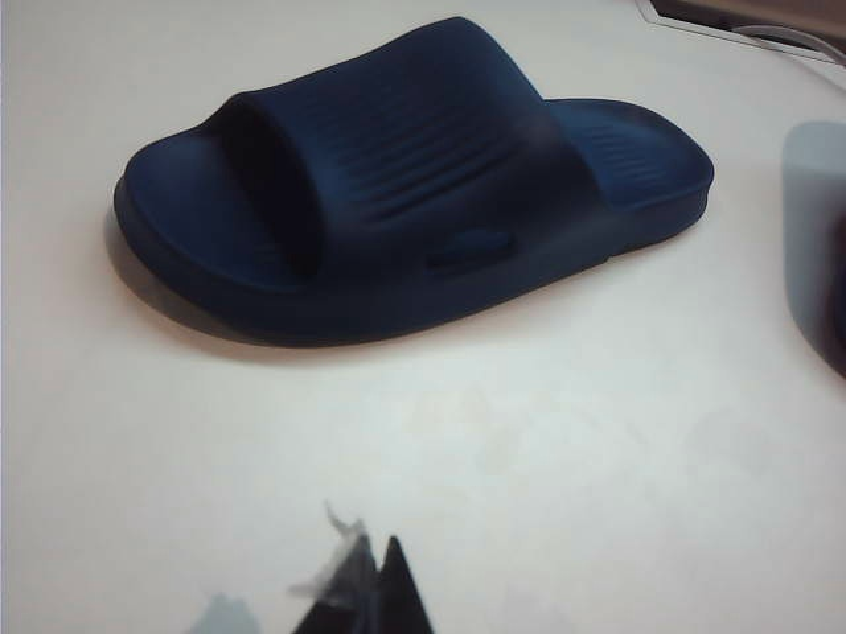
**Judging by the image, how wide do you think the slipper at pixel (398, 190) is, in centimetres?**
I'd put it at 10.7 cm.

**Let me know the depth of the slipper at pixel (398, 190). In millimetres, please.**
Roughly 200 mm from the viewpoint.

